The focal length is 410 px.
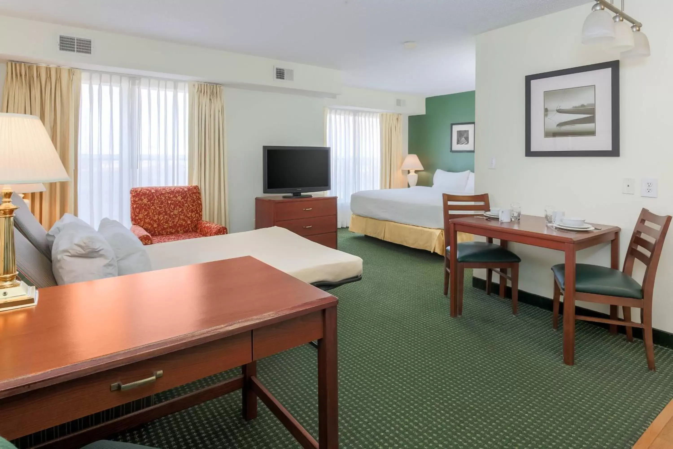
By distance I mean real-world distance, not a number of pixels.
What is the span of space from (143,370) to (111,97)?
4385 mm

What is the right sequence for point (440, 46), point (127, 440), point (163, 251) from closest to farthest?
point (127, 440), point (163, 251), point (440, 46)

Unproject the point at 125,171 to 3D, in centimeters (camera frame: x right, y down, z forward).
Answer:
(-241, -61, 464)

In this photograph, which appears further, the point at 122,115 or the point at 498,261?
the point at 122,115

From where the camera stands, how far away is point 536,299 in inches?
138

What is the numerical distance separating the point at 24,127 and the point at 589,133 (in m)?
3.43

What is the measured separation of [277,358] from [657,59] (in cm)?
317

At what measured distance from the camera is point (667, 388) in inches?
87.4

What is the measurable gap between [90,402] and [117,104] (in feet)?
14.5

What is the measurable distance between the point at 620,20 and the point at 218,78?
3.91 m

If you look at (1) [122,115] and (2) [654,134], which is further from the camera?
(1) [122,115]

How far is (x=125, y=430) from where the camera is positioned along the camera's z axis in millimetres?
1837

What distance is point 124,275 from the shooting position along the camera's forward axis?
5.86 feet

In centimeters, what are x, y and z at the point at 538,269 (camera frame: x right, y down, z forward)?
(174, 39, 351)

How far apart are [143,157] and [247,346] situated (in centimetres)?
423

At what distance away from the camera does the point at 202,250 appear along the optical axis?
308 centimetres

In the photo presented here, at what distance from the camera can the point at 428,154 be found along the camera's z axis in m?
8.03

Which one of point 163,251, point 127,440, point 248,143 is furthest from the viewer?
point 248,143

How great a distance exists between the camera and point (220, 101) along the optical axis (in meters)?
5.10

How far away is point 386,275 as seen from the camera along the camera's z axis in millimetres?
4508

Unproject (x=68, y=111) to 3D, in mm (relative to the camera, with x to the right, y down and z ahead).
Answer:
(-2756, -1155, 4184)

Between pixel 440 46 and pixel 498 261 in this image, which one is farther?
pixel 440 46

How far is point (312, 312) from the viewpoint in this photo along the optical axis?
1.29 metres
